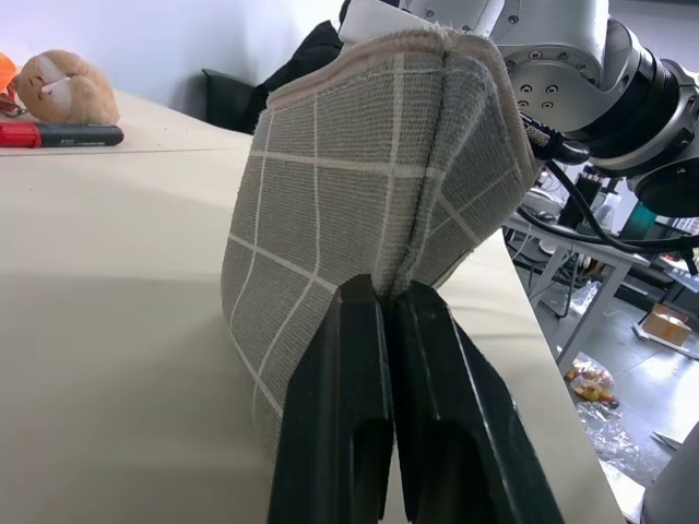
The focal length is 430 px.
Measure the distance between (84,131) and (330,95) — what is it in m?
0.328

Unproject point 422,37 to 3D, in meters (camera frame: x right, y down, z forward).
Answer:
(0.016, -0.047, 0.088)

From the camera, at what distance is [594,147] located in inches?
10.16

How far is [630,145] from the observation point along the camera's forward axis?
0.815 feet

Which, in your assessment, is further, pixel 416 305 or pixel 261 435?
pixel 261 435

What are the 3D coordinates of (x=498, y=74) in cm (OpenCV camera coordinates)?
(3.2, -4.0, 8.9)

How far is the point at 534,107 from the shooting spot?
0.232 metres

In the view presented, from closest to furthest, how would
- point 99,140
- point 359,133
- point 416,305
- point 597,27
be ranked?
1. point 416,305
2. point 359,133
3. point 597,27
4. point 99,140

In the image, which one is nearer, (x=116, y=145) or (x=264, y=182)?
(x=264, y=182)

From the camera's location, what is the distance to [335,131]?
116 millimetres

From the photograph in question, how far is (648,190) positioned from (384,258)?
10.29 inches

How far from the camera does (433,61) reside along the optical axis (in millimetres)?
87

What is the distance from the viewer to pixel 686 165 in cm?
25.1

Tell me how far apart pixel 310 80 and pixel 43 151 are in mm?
296

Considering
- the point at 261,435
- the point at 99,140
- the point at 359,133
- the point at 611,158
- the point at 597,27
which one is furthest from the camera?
the point at 99,140

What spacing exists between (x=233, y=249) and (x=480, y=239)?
10.6 centimetres

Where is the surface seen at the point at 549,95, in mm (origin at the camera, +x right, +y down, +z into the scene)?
(107, -89, 224)

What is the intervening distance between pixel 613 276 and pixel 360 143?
3.993ft

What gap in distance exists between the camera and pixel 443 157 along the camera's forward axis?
0.085 meters

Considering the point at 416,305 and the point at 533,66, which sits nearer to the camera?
the point at 416,305

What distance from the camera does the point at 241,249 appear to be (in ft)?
0.567

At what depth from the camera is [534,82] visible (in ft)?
0.711

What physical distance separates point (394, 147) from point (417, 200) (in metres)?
0.013
